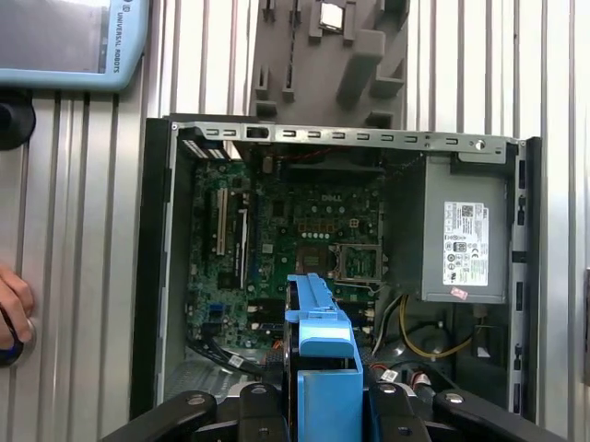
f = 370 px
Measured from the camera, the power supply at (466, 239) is 340 millimeters away.
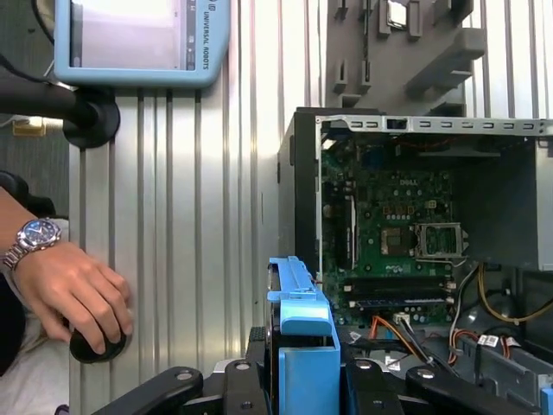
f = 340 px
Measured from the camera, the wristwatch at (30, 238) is 429 millimeters away.
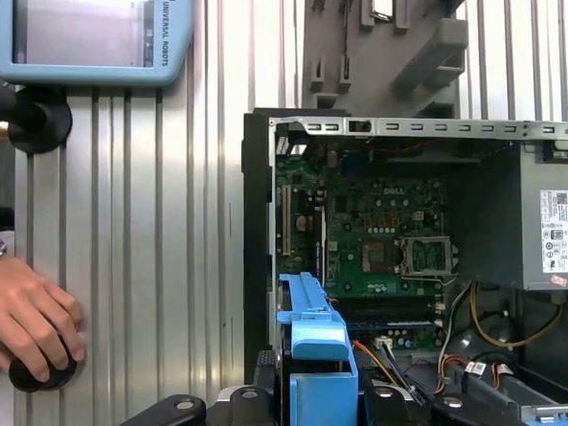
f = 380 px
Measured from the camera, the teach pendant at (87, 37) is 461 millimeters away.
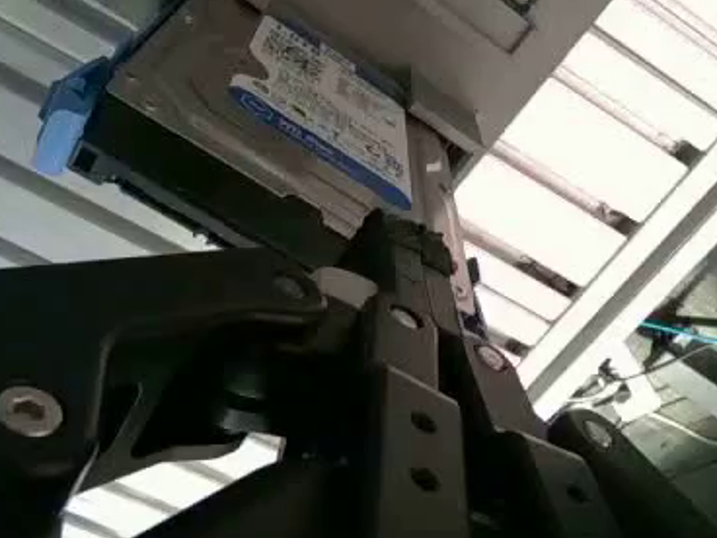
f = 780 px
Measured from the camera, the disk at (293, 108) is 219 millimeters away.
